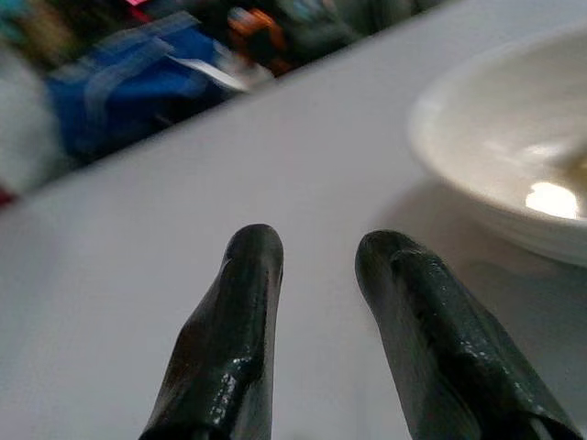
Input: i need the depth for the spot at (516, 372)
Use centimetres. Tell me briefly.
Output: The camera is separated from the spot at (516, 372) by 5.7 centimetres.
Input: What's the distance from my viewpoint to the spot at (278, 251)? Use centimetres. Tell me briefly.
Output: The camera is separated from the spot at (278, 251) by 9.2 centimetres.
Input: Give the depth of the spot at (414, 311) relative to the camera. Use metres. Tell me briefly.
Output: The spot at (414, 311) sits 0.067 metres from the camera.
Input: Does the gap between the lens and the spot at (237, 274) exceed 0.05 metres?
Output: yes
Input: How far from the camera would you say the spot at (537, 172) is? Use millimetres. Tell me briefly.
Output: From the lens, the spot at (537, 172) is about 203 millimetres away.
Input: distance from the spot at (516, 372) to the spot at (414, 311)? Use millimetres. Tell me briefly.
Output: Between the spot at (516, 372) and the spot at (414, 311), the distance is 17 millimetres.
